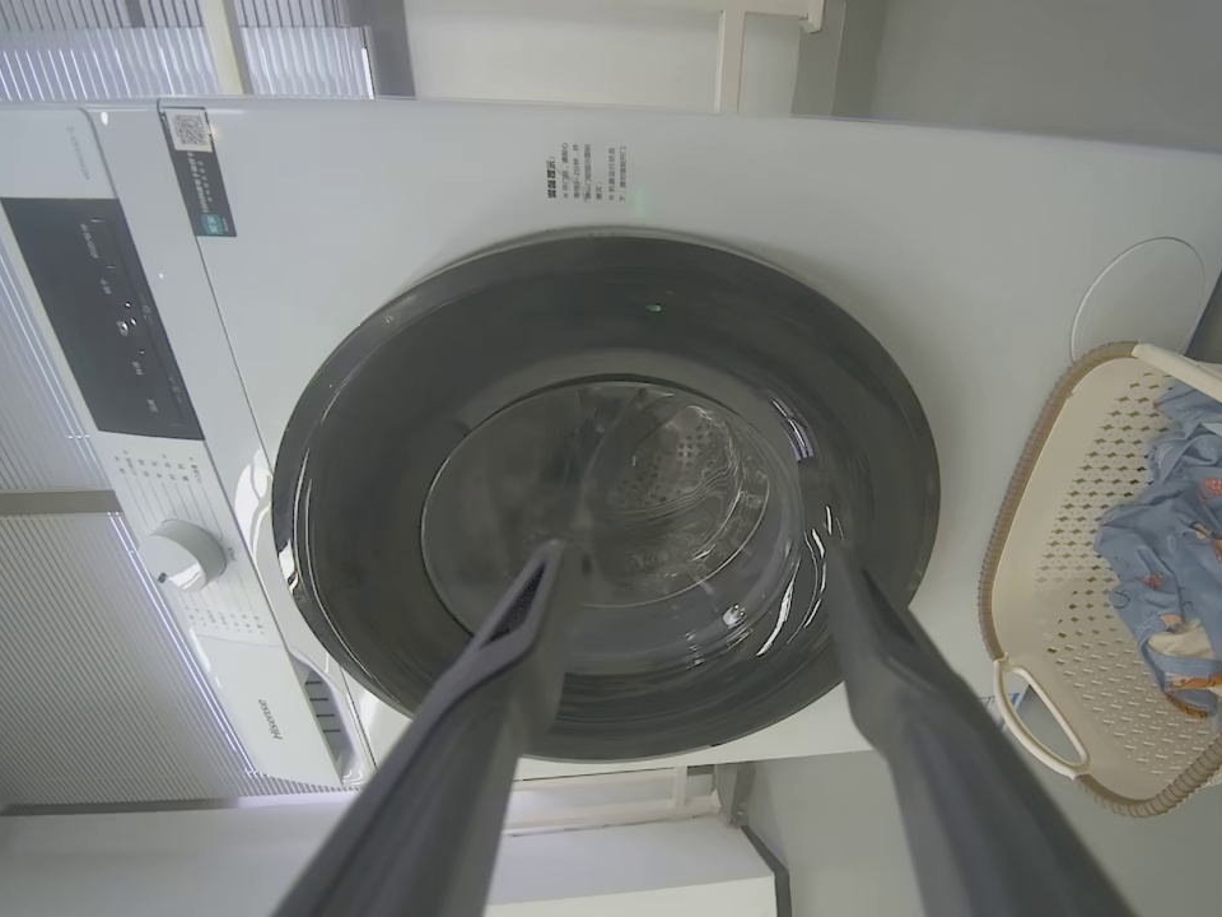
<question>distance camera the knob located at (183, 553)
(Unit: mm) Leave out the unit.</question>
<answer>434</answer>
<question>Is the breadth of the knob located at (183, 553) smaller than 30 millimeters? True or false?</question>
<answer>false</answer>
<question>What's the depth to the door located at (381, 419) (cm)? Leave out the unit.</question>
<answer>37.8</answer>
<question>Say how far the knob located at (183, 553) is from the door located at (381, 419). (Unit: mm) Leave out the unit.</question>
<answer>200</answer>
